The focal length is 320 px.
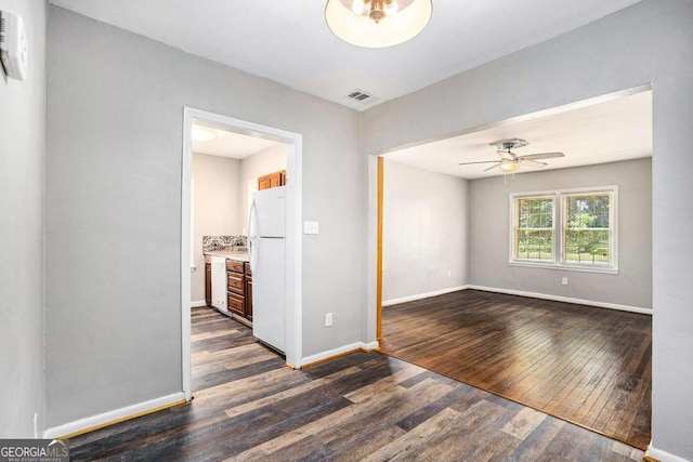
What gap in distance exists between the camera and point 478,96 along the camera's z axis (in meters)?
2.63

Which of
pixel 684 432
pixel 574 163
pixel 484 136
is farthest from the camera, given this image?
pixel 574 163

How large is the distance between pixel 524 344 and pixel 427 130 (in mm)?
2736

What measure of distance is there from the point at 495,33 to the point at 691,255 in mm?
1764

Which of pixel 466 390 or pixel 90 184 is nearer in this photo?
pixel 90 184

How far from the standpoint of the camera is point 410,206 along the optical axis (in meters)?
6.30

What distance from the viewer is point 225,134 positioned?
4641 millimetres

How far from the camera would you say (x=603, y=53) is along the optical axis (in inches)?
79.4

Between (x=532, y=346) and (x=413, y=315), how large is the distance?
69.4 inches

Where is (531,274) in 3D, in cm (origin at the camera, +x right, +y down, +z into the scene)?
(379, 89, 664)

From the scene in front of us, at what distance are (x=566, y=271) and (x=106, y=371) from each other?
7.05 m

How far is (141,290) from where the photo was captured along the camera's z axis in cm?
226

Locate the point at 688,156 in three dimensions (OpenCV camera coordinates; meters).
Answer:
(1.84, -0.40, 1.74)

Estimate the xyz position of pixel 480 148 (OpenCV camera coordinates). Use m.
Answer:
(2.05, -1.26, 4.96)

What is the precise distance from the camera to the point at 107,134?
213 centimetres

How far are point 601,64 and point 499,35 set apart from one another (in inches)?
25.7

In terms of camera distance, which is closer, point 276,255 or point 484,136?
point 276,255

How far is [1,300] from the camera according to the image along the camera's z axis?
866 mm

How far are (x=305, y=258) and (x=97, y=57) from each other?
2139 mm

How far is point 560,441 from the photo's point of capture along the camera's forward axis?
202 cm

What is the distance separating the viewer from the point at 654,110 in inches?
73.0

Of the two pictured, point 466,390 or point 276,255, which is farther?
point 276,255

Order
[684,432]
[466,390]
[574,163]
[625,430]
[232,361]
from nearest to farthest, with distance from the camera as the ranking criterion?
[684,432], [625,430], [466,390], [232,361], [574,163]
